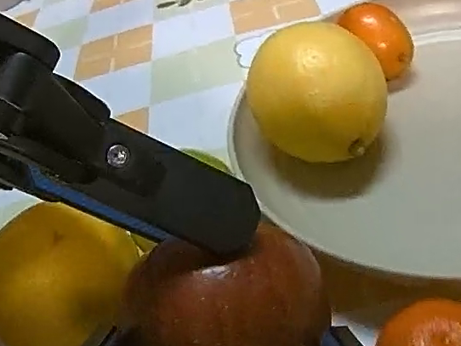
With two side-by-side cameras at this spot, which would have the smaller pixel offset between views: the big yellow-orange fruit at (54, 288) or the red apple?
the big yellow-orange fruit
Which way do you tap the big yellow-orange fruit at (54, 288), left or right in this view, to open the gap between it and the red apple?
left
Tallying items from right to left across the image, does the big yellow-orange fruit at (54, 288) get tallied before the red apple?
no
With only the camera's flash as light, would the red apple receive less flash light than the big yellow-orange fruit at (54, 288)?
no
